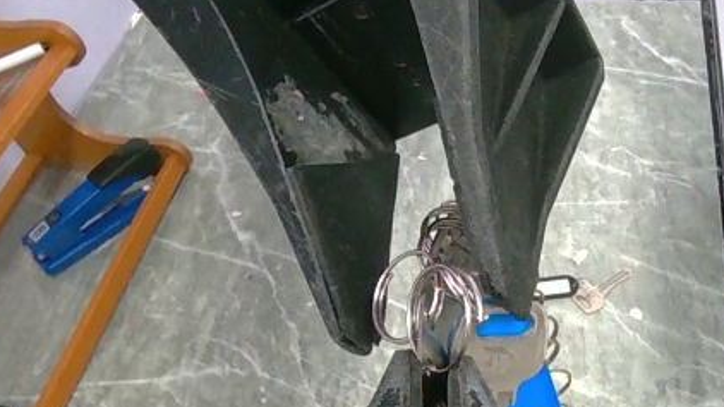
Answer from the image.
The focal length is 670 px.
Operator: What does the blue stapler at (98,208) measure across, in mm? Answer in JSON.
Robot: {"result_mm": 53}
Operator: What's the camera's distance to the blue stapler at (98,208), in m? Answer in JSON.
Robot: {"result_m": 0.635}
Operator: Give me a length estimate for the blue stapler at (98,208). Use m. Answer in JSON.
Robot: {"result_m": 0.151}
